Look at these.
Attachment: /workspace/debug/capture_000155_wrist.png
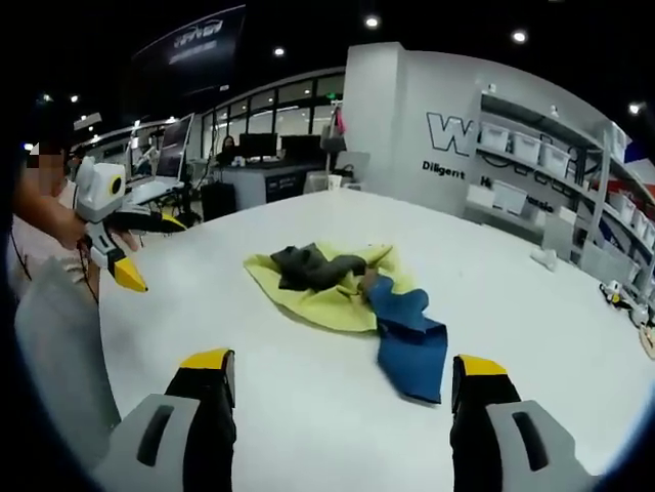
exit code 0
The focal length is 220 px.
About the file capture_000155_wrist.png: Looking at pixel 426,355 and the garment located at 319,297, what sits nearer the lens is pixel 426,355.
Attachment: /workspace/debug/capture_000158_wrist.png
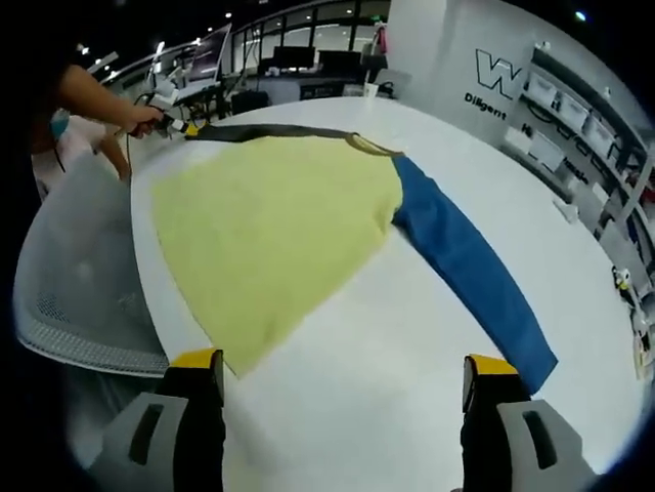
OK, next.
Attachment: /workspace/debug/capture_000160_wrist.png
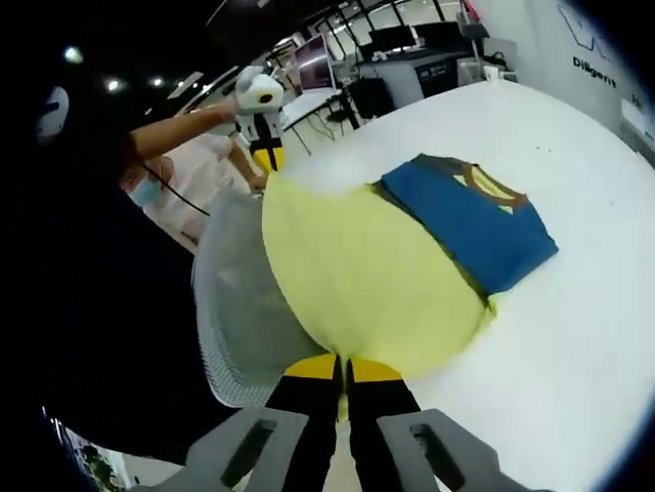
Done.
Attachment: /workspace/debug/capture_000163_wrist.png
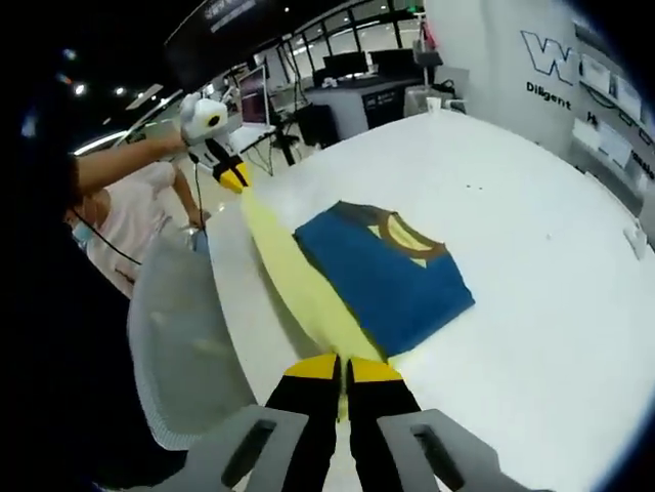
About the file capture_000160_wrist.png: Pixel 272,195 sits 8.9 inches from the camera.
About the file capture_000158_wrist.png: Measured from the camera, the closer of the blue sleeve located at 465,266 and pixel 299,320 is pixel 299,320.
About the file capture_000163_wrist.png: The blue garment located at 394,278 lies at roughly 12.6 inches from the camera.
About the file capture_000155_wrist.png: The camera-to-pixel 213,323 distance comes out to 10.3 inches.
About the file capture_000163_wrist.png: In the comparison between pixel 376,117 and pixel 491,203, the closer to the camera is pixel 491,203.
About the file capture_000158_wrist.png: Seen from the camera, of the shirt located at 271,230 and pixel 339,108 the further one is pixel 339,108.
